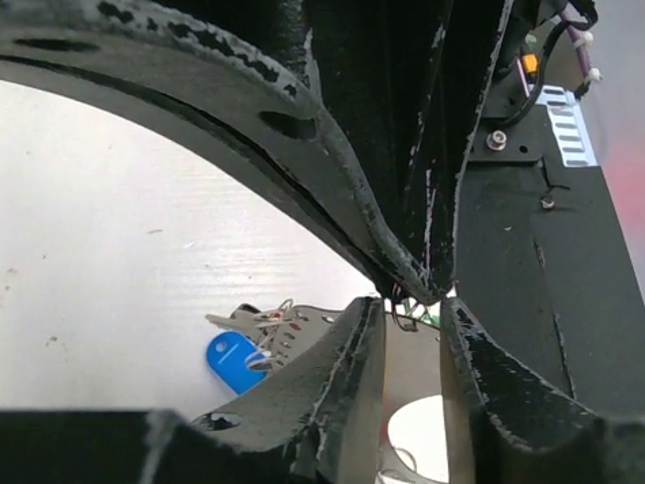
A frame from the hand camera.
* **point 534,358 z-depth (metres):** 0.336
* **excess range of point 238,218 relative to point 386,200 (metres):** 0.226
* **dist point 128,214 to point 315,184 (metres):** 0.255
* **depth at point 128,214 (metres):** 0.343
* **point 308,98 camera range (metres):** 0.086
